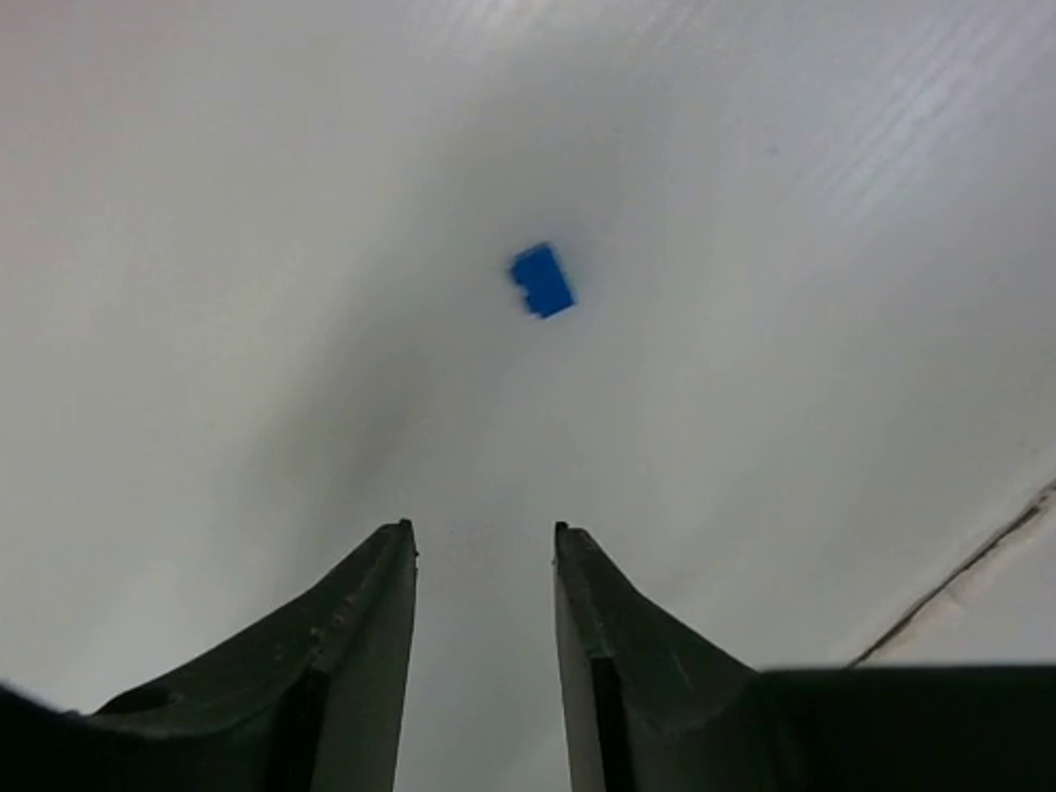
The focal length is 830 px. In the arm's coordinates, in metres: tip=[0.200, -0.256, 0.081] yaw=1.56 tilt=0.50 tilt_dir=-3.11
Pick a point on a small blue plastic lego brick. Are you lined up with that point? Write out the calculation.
Small blue plastic lego brick: at (537, 269)
Going straight down, the gripper lands at: (499, 403)
Gap right in the picture ≈ 0.011 m
Gap up in the picture ≈ 0.036 m
Picture right, in the arm's axes = (cos(yaw), sin(yaw)) = (cos(1.56), sin(1.56)) = (0.011, 1.000)
Picture up, in the arm's axes = (-sin(yaw), cos(yaw)) = (-1.000, 0.011)
Move = gap right × picture right + gap up × picture up = 0.011 × (0.011, 1.000) + 0.036 × (-1.000, 0.011) = (-0.036, 0.011) m
New position = tip + move = (0.200, -0.256) + (-0.036, 0.011) = (0.164, -0.245) m
Length of the move = √((-0.036)² + 0.011²) = 0.038 m
Lined up (within 0.02 m)? 0.038 ≥ 0.02, so no
